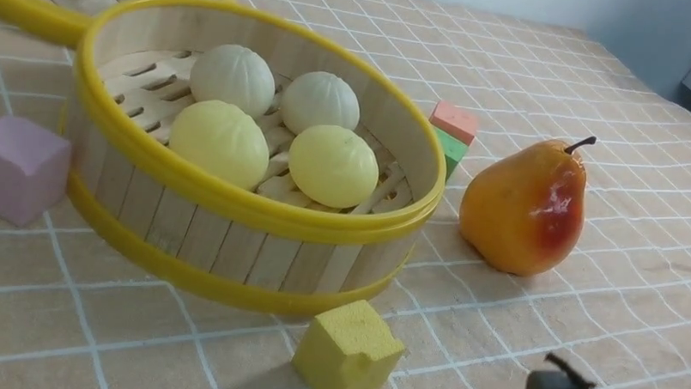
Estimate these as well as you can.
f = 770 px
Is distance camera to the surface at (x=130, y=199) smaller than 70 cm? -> Yes
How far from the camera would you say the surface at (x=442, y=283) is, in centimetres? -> Somewhere near 49.3 cm.
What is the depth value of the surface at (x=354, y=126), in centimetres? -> It's about 51.1 cm away.
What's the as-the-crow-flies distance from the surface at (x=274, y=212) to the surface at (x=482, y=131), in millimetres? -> They're about 381 mm apart.
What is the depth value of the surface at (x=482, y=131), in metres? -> Approximately 0.707 m.
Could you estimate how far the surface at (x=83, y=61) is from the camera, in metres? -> 0.396 m, roughly.
